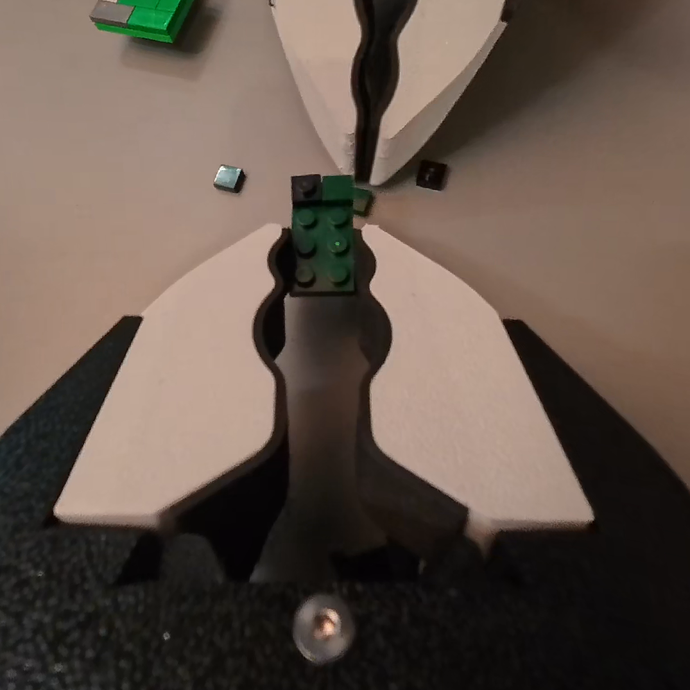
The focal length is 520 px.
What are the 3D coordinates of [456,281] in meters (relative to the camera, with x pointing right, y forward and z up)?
(0.022, 0.106, 0.014)

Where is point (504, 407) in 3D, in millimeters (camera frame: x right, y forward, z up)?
(24, 82, -8)

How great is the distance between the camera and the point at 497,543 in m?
0.068

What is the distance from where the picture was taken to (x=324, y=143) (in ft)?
0.500

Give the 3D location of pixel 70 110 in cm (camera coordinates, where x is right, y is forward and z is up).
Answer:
(-10.3, 17.7, 8.9)

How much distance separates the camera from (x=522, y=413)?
8.1cm

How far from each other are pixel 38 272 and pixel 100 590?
0.138 metres

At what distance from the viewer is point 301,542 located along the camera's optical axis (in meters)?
0.141

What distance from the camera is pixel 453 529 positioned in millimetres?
70

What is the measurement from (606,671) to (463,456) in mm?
27

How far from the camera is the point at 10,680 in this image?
4.9cm

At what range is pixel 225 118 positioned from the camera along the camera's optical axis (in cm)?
17.1

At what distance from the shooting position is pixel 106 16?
0.166m

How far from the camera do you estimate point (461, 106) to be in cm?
16.5
